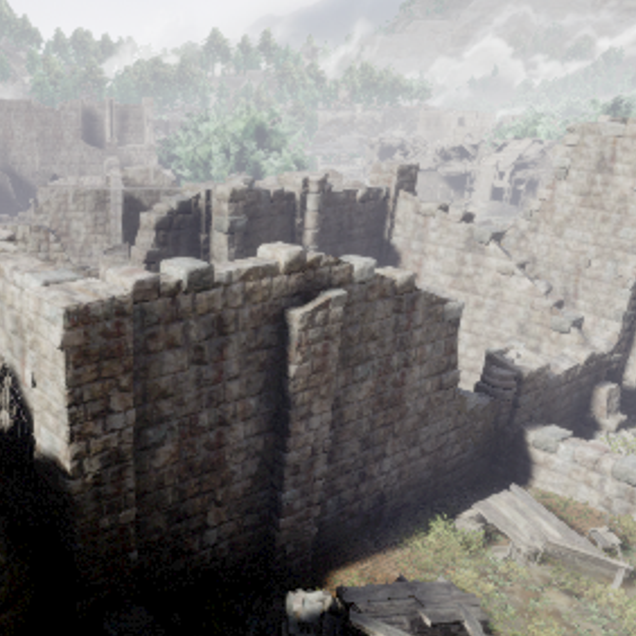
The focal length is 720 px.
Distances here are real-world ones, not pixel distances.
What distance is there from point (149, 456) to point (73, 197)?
98.3 ft

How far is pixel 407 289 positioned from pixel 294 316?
147 inches

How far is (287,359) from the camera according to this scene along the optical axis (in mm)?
14761

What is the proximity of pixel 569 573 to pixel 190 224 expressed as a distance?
15071 mm

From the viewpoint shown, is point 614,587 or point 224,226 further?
point 224,226

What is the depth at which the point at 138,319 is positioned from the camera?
1210cm

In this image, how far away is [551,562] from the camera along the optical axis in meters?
18.1

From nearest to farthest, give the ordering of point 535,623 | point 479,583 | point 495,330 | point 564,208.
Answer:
point 535,623 < point 479,583 < point 495,330 < point 564,208

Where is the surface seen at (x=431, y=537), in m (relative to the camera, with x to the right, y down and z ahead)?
(2.81, 5.59, 18.22)

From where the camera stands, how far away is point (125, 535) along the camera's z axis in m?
12.6

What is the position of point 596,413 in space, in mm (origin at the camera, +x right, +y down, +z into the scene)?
(9138, 3495, 26241)

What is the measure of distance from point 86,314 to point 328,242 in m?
18.7

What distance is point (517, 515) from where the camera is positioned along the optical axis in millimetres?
19017

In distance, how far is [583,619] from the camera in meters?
15.9

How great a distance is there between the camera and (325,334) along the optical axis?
49.6 ft

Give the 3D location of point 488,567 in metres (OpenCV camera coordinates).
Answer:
(4.07, 6.13, 17.73)

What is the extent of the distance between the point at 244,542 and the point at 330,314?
5.37m

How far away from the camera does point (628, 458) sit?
20.8 meters

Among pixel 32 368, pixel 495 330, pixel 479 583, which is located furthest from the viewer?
pixel 495 330

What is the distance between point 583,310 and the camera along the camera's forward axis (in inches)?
1233

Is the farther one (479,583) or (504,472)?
(504,472)

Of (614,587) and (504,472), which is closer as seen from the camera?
(614,587)

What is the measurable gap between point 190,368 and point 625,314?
70.9 feet
